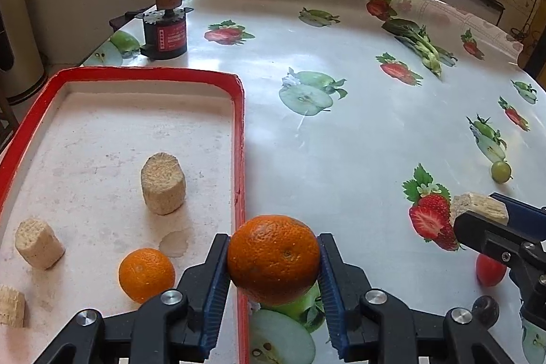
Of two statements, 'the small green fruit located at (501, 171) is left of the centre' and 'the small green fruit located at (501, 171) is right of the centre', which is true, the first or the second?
the second
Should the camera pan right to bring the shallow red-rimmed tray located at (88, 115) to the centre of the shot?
no
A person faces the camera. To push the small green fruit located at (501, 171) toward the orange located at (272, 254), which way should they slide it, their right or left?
right
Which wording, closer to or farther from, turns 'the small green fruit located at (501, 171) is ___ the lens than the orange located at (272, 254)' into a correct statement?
farther from
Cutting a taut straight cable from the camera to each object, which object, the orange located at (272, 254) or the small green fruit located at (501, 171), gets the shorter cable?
the orange
